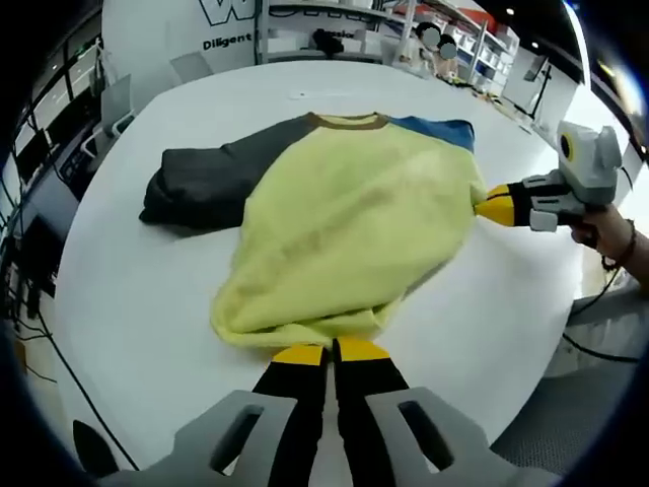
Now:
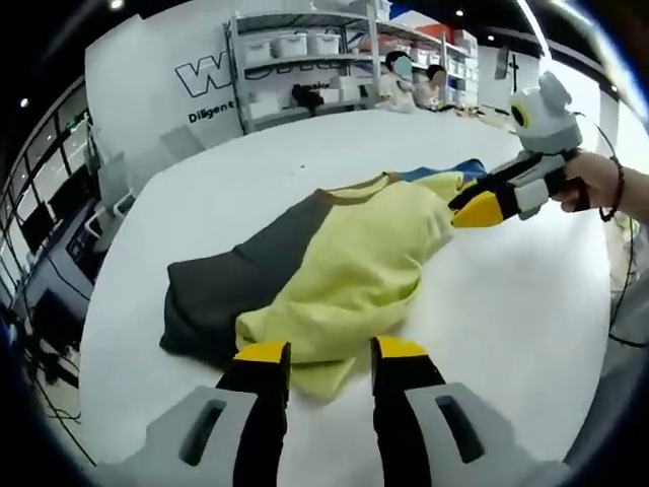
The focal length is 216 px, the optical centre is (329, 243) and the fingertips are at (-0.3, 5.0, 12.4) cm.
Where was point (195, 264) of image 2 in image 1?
[186, 152]
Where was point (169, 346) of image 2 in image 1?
[147, 218]
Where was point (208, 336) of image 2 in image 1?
[182, 205]
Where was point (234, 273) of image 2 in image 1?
[218, 162]
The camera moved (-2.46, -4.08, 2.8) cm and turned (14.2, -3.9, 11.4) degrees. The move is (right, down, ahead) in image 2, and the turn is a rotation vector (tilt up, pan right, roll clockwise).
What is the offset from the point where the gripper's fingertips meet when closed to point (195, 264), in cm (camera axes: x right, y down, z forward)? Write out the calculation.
In image 1: (186, 152)
Lens distortion: too large to triangulate
Depth ≈ 18.5 cm
Right of the camera ≈ -13.4 cm
Down from the camera ≈ 2.1 cm
Offset = (right, down, depth) - fingertips = (-13.4, 2.1, 18.5) - (-0.3, 5.0, 12.4) = (-13.1, -2.9, 6.1) cm
Between the fingers? no
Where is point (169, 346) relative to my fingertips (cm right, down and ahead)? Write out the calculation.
In image 1: (147, 218)
Lens distortion: too large to triangulate
Depth ≈ 13.8 cm
Right of the camera ≈ -14.5 cm
Down from the camera ≈ 9.4 cm
Offset = (right, down, depth) - fingertips = (-14.5, 9.4, 13.8) - (-0.3, 5.0, 12.4) = (-14.2, 4.4, 1.4) cm
Between the fingers? no
